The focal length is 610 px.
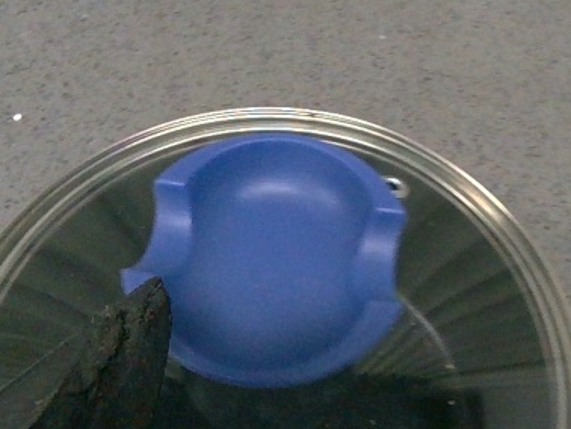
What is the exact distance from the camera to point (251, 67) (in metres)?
0.360

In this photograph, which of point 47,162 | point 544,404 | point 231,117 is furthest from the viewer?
point 47,162

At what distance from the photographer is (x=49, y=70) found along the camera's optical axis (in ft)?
1.162

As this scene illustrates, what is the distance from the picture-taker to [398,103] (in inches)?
13.55

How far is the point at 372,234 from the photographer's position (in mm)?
130

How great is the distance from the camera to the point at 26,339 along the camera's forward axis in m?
0.174

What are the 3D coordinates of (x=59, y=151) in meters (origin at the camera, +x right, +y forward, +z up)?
(-0.112, 0.318, 0.032)

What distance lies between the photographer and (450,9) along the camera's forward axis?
15.81 inches

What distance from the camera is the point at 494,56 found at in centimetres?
37.4

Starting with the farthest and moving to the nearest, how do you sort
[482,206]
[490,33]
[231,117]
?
[490,33]
[231,117]
[482,206]

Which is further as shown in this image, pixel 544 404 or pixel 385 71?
pixel 385 71

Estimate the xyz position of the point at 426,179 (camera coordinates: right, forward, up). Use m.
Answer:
(0.047, 0.194, 0.012)

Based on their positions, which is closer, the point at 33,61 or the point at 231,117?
the point at 231,117

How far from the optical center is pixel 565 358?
6.23 inches

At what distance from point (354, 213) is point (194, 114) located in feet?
0.718

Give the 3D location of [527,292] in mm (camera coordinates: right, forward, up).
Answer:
(72, 173, -23)

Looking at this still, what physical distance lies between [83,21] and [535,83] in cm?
28.2

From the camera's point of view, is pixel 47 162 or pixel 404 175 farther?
pixel 47 162

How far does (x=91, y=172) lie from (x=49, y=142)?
0.437ft

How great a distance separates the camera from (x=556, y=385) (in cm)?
15.8

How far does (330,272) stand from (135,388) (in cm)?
5.1

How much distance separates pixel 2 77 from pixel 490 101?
0.277 meters

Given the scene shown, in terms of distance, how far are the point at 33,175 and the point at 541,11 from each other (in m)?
0.343
